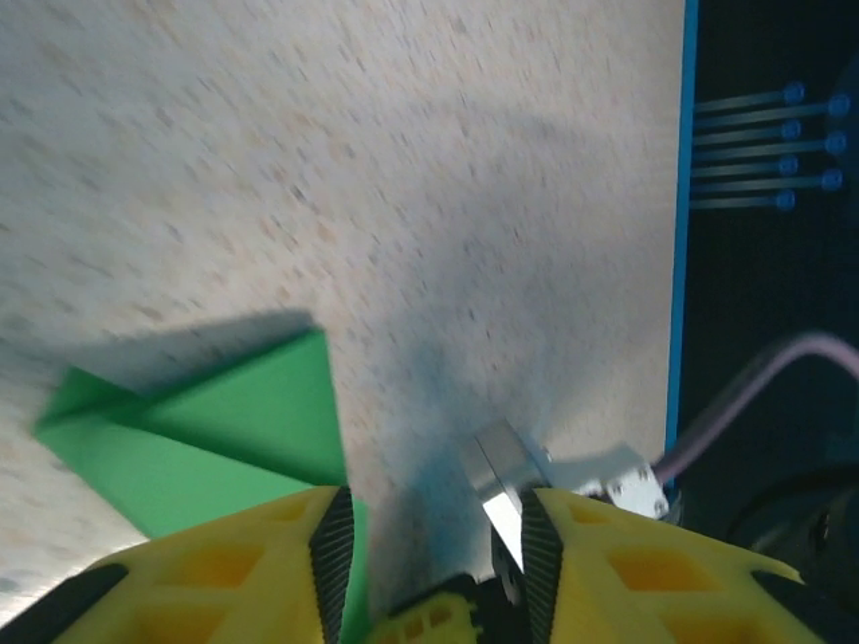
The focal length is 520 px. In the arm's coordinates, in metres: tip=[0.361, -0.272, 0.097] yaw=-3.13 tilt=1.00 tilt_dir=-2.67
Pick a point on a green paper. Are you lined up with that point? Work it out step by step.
Green paper: at (239, 439)
Where the gripper would land if lowered vertically: (193, 430)
Gap right in the picture ≈ 0.014 m
Gap up in the picture ≈ -0.006 m
Picture right, in the arm's axes = (cos(yaw), sin(yaw)) = (cos(-3.13), sin(-3.13)) = (-1.000, -0.012)
Picture up, in the arm's axes = (-sin(yaw), cos(yaw)) = (0.012, -1.000)
Move = gap right × picture right + gap up × picture up = 0.014 × (-1.000, -0.012) + (-0.006) × (0.012, -1.000) = (-0.014, 0.006) m
New position = tip + move = (0.361, -0.272) + (-0.014, 0.006) = (0.347, -0.266) m
Length of the move = √((-0.014)² + 0.006²) = 0.015 m
Lined up (within 0.02 m)? 0.015 < 0.02, so yes
